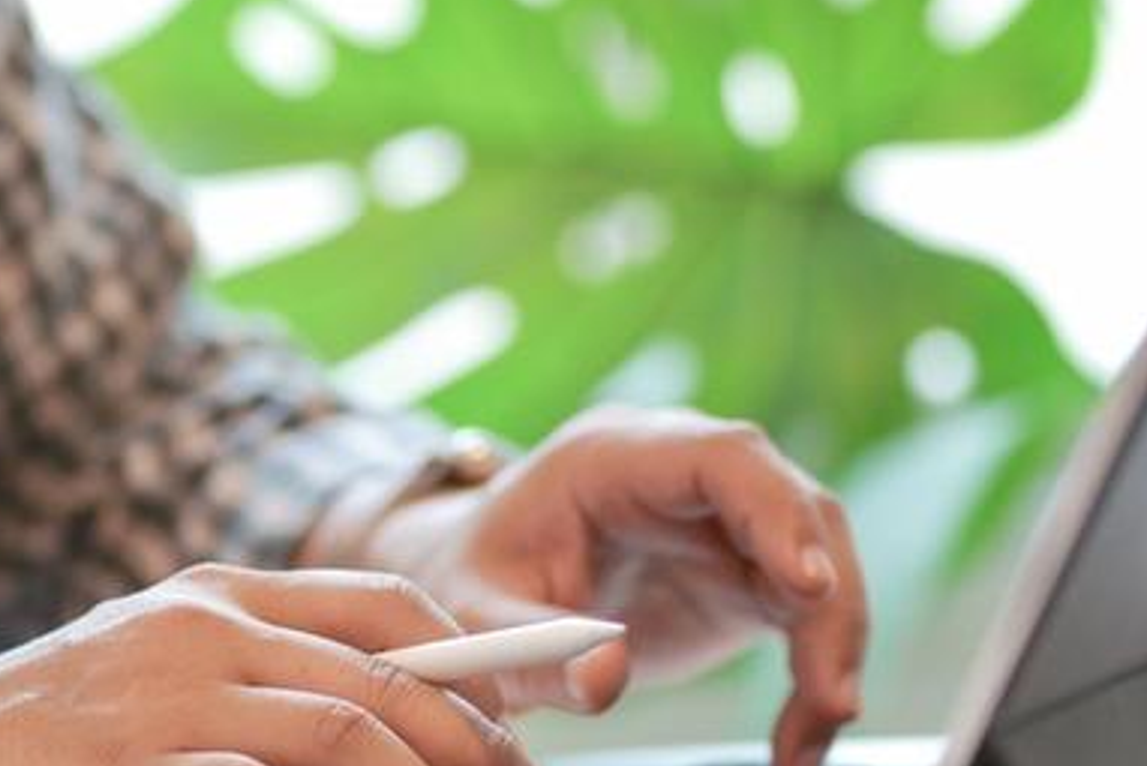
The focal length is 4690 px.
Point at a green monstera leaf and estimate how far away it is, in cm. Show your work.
Pixel: (638, 115)
Endpoints: (169, 16), (1025, 214)
Apparent size = sqrt((1025 - 169)**2 + (214 - 16)**2) = 879 px
True size ~ 41.4 cm
Distance = focal length * true size / apparent size = 4690 * 41.4 / 879 = 220.9 cm
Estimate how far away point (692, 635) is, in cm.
133.9
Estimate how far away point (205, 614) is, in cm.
108.3
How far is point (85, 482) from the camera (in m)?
1.63
